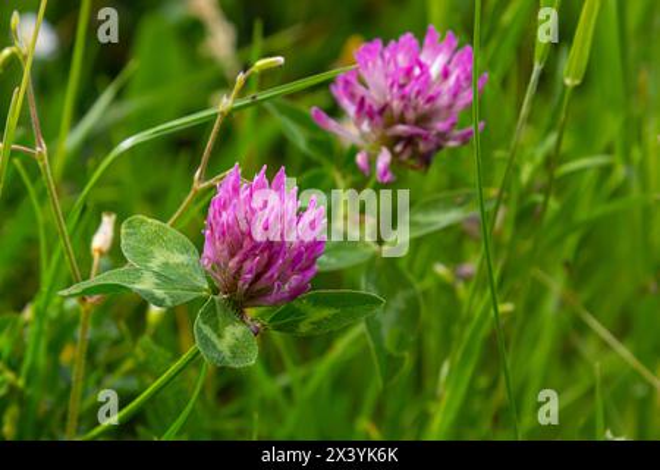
How long is the leaf with pale chevron marking at (138, 285) in actual size? A rough figure will do. Answer: Probably 3 cm.
Depth to the hairy green stem at (52, 190), please. A rough figure will do. Answer: Roughly 36 cm from the viewpoint.
Looking at this photo, is the leaf with pale chevron marking at (138, 285) or the unopened bud at (104, 234) farther from where the picture was taken? Answer: The unopened bud is further.
Measure the leaf with pale chevron marking at (138, 285) to the unopened bud at (104, 234), straight line. A rough figure will do. Answer: 6 cm
